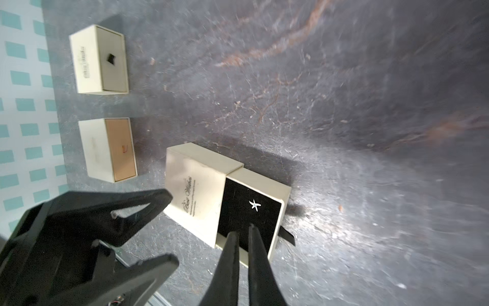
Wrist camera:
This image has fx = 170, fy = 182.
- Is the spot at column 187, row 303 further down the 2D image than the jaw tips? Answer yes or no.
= yes
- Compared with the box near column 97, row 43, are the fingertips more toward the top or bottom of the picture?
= bottom
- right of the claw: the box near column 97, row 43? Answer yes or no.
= no
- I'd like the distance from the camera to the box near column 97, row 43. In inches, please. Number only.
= 8.9
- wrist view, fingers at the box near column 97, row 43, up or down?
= up
